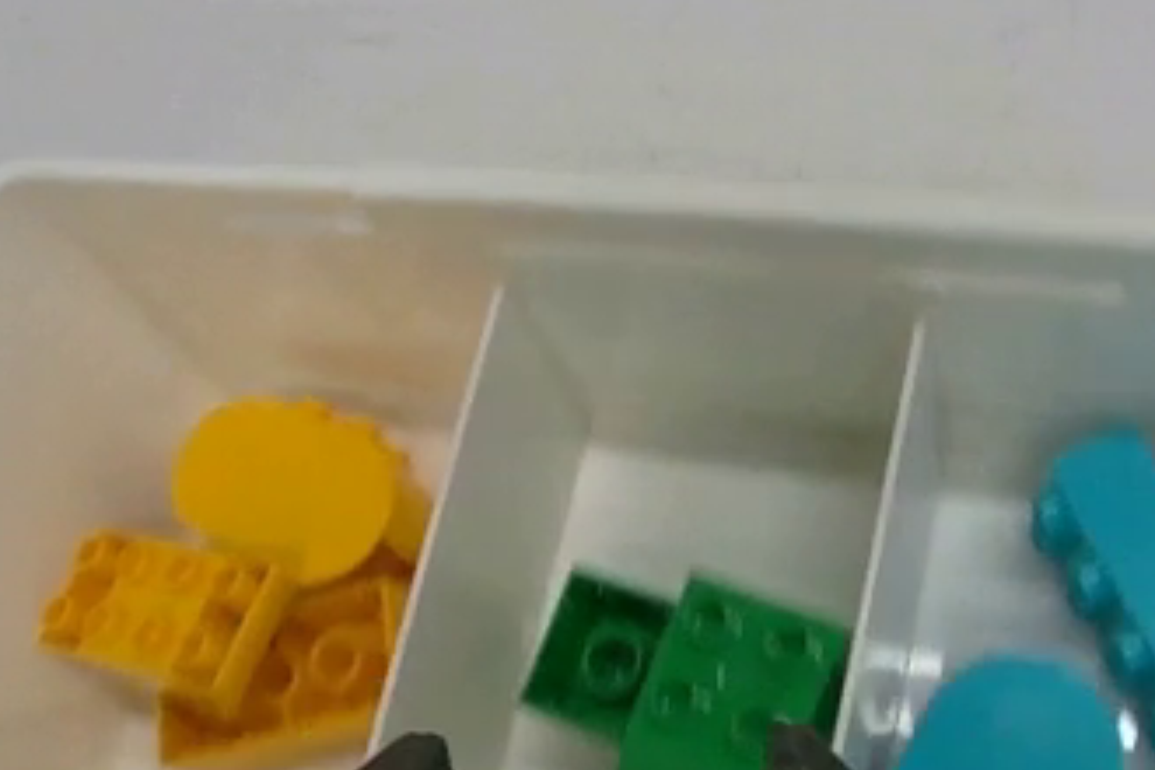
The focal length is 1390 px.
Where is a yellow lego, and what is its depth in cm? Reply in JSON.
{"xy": [169, 614], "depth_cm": 30.7}
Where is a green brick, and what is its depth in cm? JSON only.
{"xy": [743, 666], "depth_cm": 25.0}
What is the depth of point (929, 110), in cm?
34.2
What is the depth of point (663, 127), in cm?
36.2
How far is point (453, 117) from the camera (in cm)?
38.2
